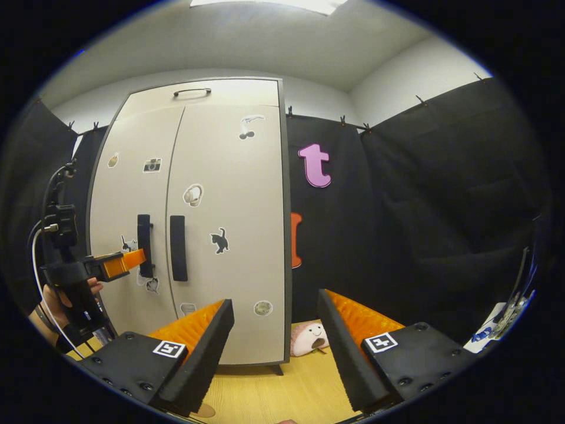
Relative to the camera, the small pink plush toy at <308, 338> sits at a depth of 685 millimetres.
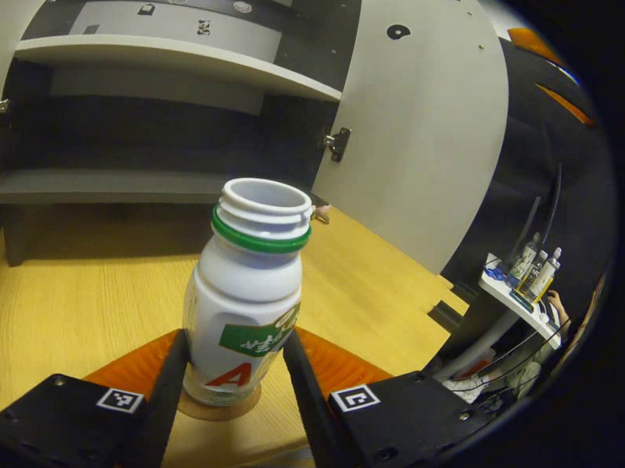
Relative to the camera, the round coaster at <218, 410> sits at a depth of 151 millimetres.
